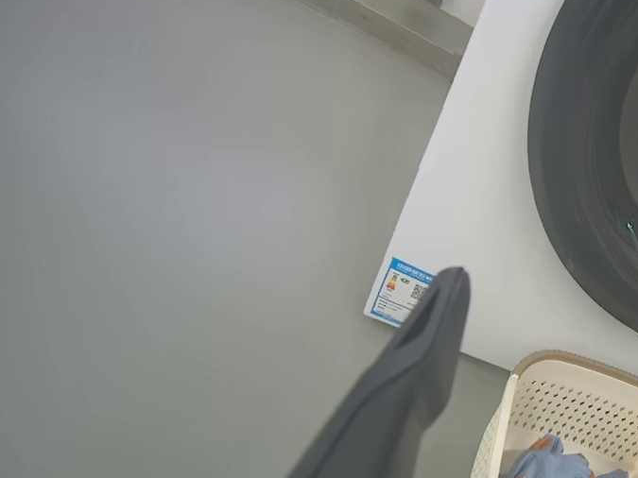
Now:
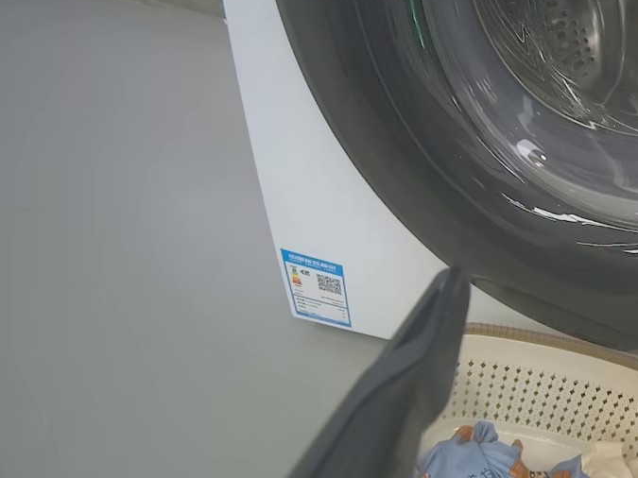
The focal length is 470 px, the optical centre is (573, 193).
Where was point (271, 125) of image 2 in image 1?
[451, 157]
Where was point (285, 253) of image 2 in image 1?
[395, 262]
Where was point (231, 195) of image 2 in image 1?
[275, 172]
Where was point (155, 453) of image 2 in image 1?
[240, 439]
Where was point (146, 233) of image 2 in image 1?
[195, 200]
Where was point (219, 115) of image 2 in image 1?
[251, 79]
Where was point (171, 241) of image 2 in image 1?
[222, 213]
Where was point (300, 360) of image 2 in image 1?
[366, 357]
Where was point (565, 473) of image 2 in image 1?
out of view
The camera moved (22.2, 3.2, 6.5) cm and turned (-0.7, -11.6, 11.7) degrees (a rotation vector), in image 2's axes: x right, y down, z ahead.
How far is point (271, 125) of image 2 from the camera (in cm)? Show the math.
In image 1: (451, 157)
Lens distortion: small
Corrected for the turn = (451, 157) rotated by (0.7, 11.6, -11.7) degrees = (543, 168)
Parallax in x = 543 − 271 = 272 px
Pixels from centre = 543 − 573 = -30 px
Depth = (focal length × move right − pixels from centre × move ahead) ÷ parallax = (470 × 22.2 − (-30) × 6.5) ÷ 272 = (10434 − (-195)) ÷ 272 = 10629 ÷ 272 = 39.1 cm
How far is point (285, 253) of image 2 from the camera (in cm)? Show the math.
In image 1: (395, 262)
Lens distortion: small
Corrected for the turn = (395, 262) rotated by (0.7, 11.6, -11.7) degrees = (513, 276)
Parallax in x = 513 − 285 = 228 px
Pixels from centre = 513 − 573 = -60 px
Depth = (focal length × move right − pixels from centre × move ahead) ÷ parallax = (470 × 22.2 − (-60) × 6.5) ÷ 228 = (10434 − (-390)) ÷ 228 = 10824 ÷ 228 = 47.5 cm
